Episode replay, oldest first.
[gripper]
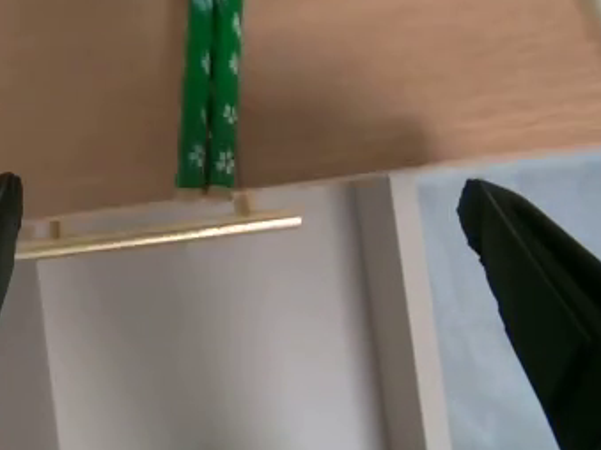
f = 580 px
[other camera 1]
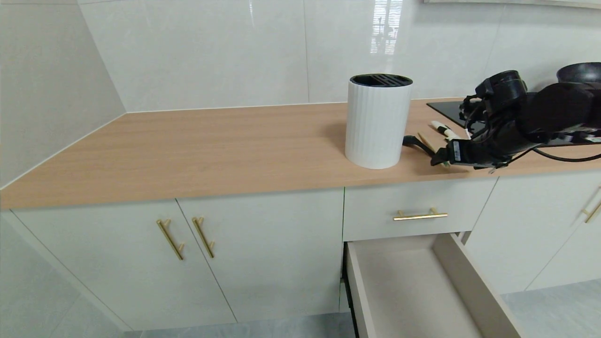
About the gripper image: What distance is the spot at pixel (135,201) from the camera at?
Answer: Close to 16.8cm.
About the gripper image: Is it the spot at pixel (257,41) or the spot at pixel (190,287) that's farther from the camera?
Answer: That would be the spot at pixel (190,287).
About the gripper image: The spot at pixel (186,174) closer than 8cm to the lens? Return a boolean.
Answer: False
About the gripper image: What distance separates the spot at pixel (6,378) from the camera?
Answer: It's roughly 42.8cm from the lens.
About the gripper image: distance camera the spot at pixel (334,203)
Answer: The depth is 57.2cm.
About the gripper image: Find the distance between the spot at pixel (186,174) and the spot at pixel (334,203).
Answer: Somewhere around 42.1cm.
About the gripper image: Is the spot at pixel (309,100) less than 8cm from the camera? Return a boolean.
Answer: False
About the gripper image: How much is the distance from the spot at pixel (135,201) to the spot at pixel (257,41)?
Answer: That's roughly 6.0cm.
